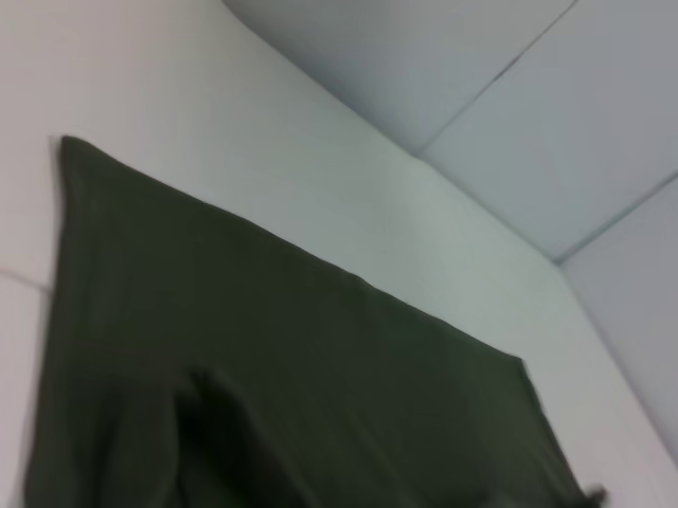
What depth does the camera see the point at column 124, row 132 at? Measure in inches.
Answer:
Approximately 18.1 inches.
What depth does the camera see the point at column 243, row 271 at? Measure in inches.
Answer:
Approximately 17.5 inches.
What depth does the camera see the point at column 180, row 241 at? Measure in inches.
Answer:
Approximately 16.4 inches.
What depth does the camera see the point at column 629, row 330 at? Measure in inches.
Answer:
Approximately 40.7 inches.
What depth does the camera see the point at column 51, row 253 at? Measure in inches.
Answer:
Approximately 13.3 inches.
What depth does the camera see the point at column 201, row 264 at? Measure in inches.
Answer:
Approximately 16.4 inches.
